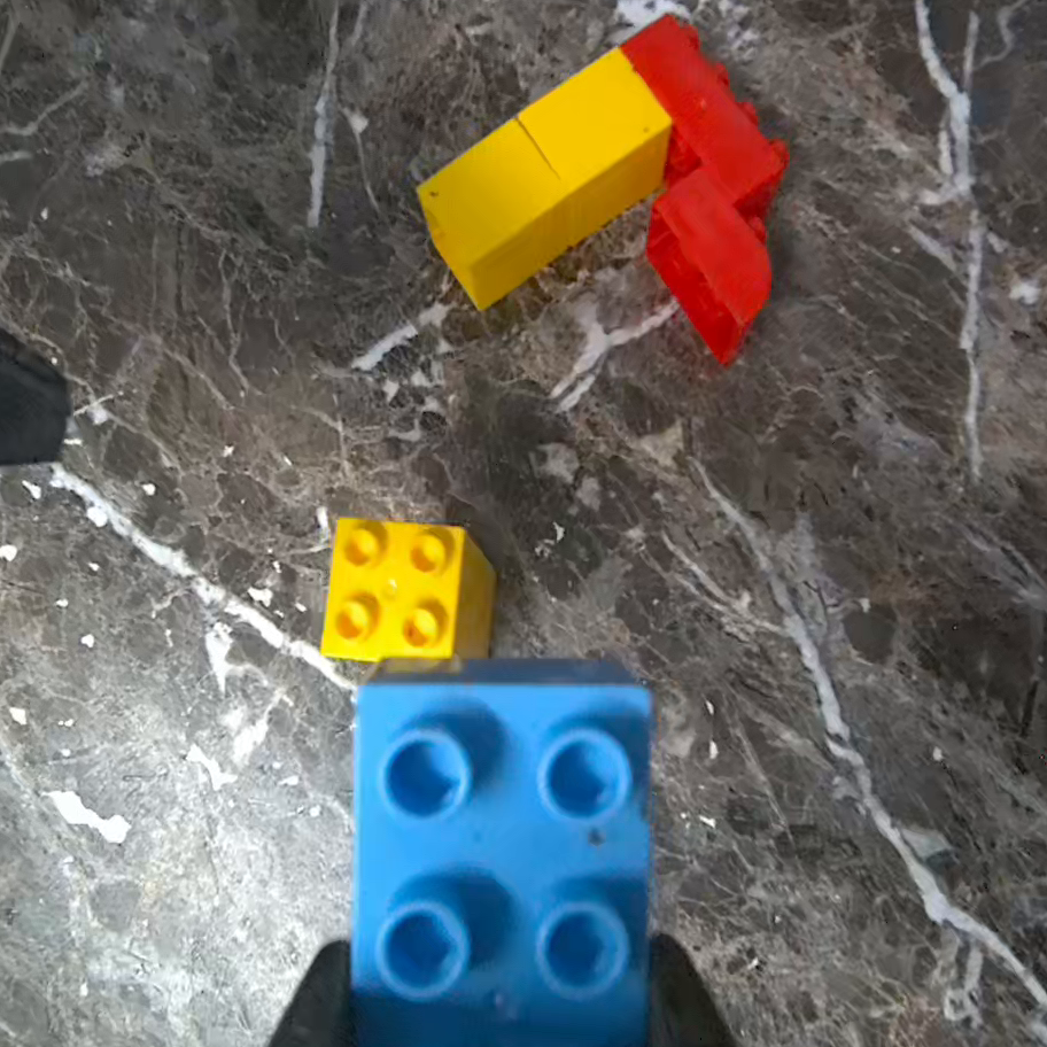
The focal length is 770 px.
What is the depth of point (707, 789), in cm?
24.2
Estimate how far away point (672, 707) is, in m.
0.246
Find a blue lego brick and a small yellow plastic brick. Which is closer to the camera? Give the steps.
Blue lego brick: at (499, 909), depth: about 8.0 cm
Small yellow plastic brick: at (568, 163), depth: about 24.4 cm
Depths: 8.0 < 24.4
Answer: blue lego brick
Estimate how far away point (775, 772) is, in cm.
24.0
